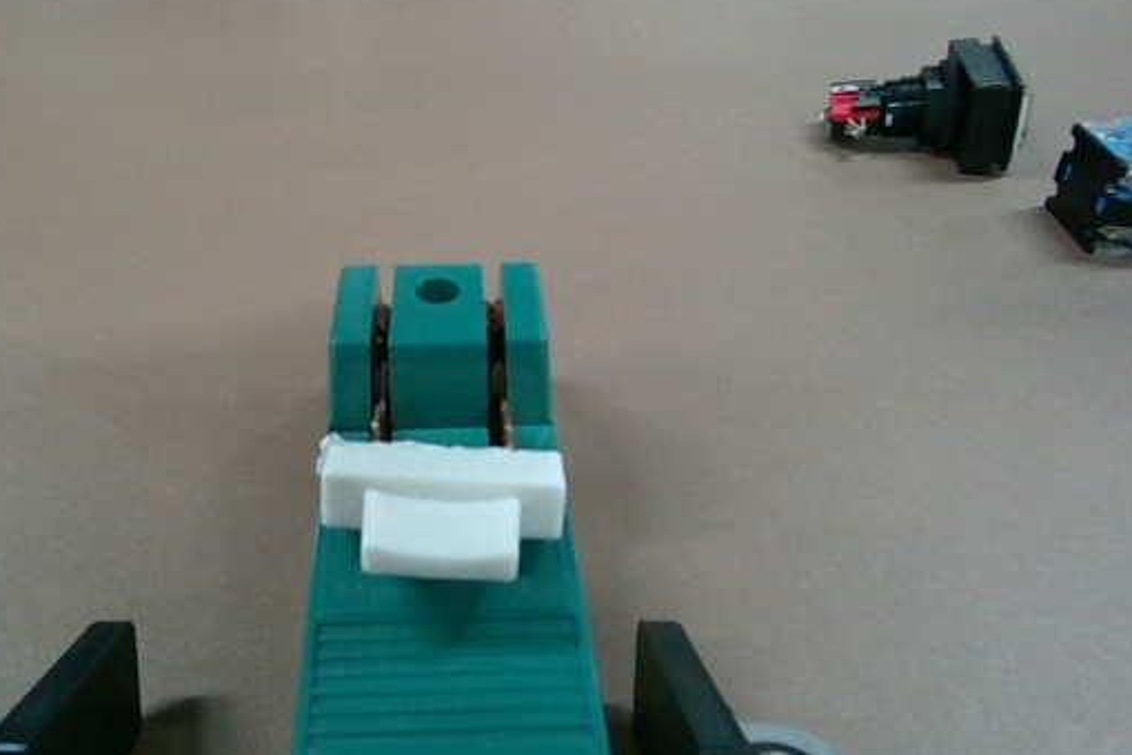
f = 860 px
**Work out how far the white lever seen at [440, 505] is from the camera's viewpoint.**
About 0.127 meters.

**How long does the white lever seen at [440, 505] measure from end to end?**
It's about 0.037 meters long.

